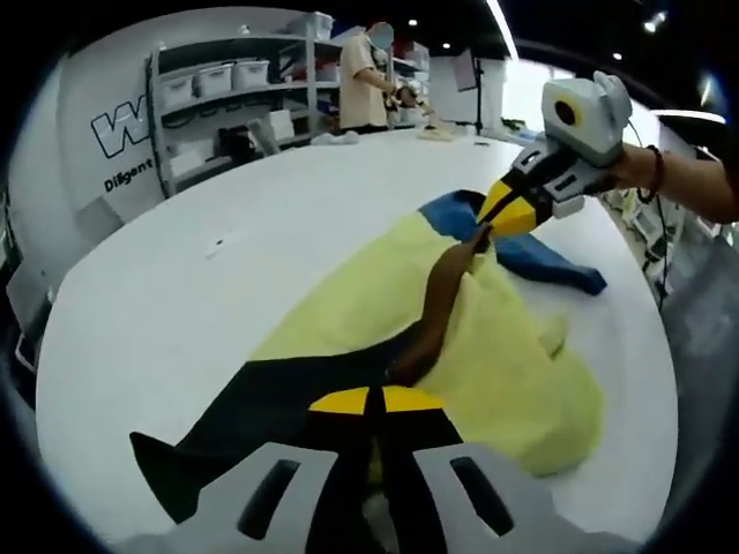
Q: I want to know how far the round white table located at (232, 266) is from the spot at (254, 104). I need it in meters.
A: 2.823 meters
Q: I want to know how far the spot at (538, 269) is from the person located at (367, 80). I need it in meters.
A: 1.461 meters
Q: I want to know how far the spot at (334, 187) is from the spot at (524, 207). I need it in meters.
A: 0.351 meters
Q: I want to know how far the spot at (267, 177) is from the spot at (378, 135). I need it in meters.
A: 0.876 meters
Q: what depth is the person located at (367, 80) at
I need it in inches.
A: Looks like 43.1 inches.
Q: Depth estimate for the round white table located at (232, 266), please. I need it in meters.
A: Roughly 0.243 meters.
